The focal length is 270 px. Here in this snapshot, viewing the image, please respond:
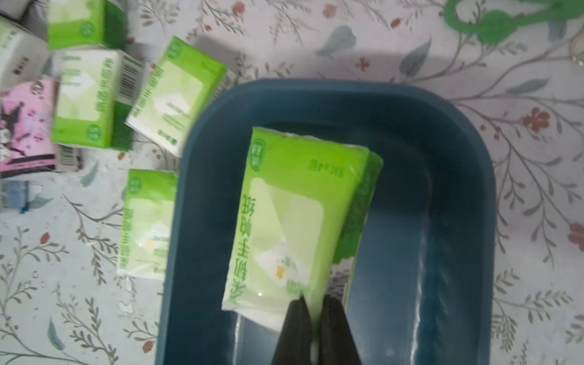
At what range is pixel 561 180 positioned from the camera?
0.17 meters

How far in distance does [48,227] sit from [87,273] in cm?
5.6

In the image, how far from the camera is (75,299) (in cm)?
25.6

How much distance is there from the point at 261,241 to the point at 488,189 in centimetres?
10.5

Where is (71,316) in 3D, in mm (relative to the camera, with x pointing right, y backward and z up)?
(-186, -256, -105)

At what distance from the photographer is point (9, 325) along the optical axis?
0.27 m

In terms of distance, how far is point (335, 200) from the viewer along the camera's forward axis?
10.1 centimetres

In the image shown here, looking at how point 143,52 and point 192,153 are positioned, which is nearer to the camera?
point 192,153

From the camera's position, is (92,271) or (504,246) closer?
(504,246)

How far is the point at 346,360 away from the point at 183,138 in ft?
0.58

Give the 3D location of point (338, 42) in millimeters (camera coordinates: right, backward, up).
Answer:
(37, -203, 102)

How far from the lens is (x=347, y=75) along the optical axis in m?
0.20

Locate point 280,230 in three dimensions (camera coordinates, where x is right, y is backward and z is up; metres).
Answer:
(-0.004, -0.113, -0.018)

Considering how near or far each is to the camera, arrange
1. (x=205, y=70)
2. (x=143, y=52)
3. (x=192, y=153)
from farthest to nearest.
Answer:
(x=143, y=52), (x=205, y=70), (x=192, y=153)

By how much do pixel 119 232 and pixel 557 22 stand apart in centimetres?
36.6

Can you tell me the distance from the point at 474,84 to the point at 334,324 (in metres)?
0.18

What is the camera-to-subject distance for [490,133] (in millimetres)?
176

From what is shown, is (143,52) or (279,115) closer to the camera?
(279,115)

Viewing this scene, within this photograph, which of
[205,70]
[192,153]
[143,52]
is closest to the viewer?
[192,153]

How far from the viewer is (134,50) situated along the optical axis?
249mm

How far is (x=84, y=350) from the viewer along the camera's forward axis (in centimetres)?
25.2

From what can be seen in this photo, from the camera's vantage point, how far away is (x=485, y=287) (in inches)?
4.74

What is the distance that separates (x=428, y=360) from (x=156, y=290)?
0.21 m
